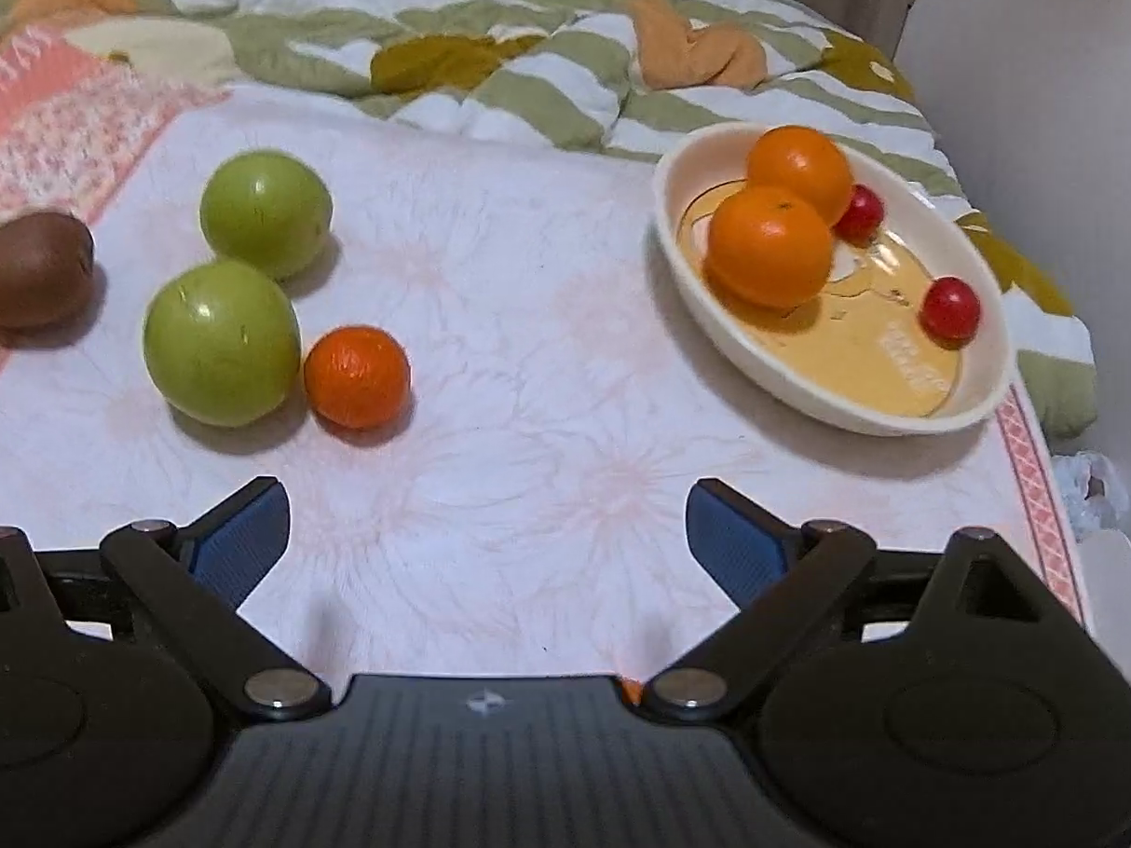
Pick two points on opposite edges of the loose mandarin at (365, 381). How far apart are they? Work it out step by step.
Real size ~ 3.7 cm
Opposite edges: (303, 381), (412, 381)
Size in the image = 412 - 303 = 109 px
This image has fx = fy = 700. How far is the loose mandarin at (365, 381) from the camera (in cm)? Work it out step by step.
Distance from the camera = focal length * real size / size in the image = 700 * 3.7 / 109 = 23.8 cm
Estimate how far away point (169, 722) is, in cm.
4.8
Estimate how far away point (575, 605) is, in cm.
21.0
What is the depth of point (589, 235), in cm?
32.6
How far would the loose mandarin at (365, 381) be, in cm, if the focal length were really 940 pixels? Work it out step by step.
Distance from the camera = focal length * real size / size in the image = 940 * 3.7 / 109 = 31.9 cm
